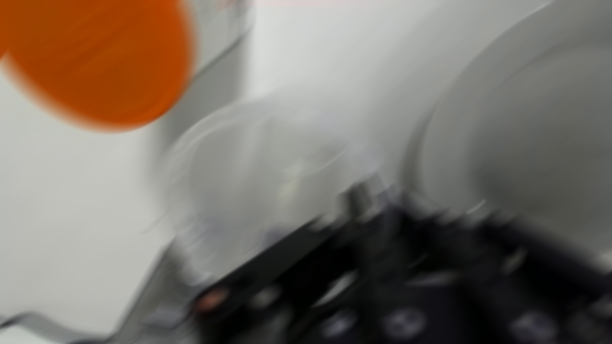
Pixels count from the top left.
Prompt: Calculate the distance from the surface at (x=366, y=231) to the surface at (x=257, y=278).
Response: 44 millimetres

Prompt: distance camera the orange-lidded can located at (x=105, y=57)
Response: 125 millimetres

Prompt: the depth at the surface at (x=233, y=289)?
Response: 91 millimetres

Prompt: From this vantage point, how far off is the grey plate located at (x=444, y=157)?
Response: 270 millimetres

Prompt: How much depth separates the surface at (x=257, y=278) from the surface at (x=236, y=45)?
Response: 147 millimetres

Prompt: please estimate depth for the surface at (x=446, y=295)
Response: 88 millimetres

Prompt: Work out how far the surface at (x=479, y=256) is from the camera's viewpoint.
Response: 97 millimetres

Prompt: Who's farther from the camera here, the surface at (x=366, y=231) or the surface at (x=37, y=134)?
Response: The surface at (x=37, y=134)

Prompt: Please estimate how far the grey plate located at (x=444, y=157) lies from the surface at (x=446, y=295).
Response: 203 millimetres

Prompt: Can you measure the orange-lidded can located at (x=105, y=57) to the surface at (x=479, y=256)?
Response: 148 millimetres

